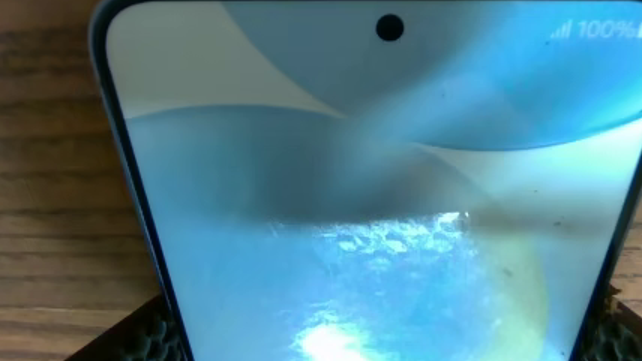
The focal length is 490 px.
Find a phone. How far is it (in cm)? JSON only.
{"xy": [387, 134], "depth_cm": 7.2}
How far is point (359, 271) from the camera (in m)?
0.08
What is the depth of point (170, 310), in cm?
9.0
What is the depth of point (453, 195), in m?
0.08
